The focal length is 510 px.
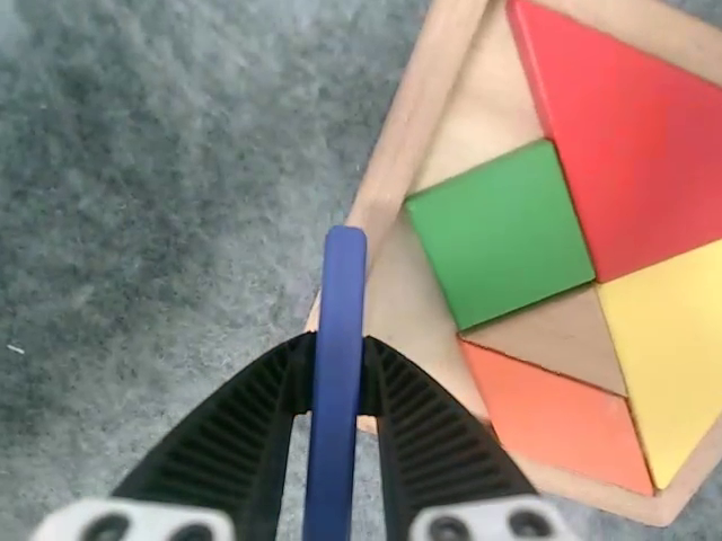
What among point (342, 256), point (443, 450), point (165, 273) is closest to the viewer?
point (443, 450)

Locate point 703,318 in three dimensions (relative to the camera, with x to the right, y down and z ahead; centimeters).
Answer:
(8.5, 1.3, 12.6)

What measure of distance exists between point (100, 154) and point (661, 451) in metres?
0.163

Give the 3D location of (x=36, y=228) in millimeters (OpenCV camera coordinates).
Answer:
(-80, -9, 129)

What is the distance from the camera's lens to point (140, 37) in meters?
0.114

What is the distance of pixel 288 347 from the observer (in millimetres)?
114

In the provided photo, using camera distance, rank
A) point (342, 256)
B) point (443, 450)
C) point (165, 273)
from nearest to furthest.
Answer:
point (443, 450) → point (342, 256) → point (165, 273)

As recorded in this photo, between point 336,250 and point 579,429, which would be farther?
point 579,429

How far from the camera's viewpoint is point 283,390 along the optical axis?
0.103 metres

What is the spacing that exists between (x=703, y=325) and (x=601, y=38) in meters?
0.073

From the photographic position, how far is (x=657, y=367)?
13.1cm

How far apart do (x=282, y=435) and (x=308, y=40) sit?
84 mm

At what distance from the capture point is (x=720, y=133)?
112 mm

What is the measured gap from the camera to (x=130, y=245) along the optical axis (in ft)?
0.426

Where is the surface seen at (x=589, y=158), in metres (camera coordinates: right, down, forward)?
(0.053, -0.024, 0.116)

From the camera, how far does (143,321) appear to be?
136 mm

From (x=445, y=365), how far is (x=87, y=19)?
0.391ft

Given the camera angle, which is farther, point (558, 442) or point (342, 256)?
point (558, 442)

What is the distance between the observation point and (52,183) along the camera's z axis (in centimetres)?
12.5

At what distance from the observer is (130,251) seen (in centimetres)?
13.0

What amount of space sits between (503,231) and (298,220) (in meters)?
0.050

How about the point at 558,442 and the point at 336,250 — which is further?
the point at 558,442

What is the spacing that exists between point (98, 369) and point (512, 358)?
11.1 centimetres
